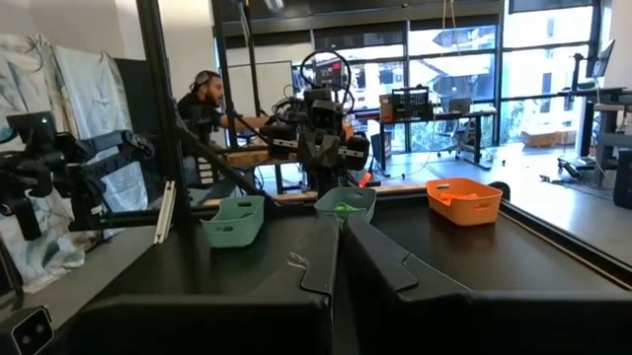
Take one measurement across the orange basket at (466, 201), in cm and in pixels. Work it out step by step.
Real span ≈ 13.4 cm
Edge pixels: (430, 202), (500, 202)
Apparent span = 500 − 430 = 70 px
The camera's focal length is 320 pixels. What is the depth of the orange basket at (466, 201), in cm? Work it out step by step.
Depth = focal length × real span ÷ apparent span = 320 × 13.4 ÷ 70 = 61.3 cm
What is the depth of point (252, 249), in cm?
59.1
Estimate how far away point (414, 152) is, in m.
4.668
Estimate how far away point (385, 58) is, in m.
4.736
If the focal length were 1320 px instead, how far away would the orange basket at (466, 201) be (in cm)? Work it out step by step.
Depth = focal length × real span ÷ apparent span = 1320 × 13.4 ÷ 70 = 252.7 cm
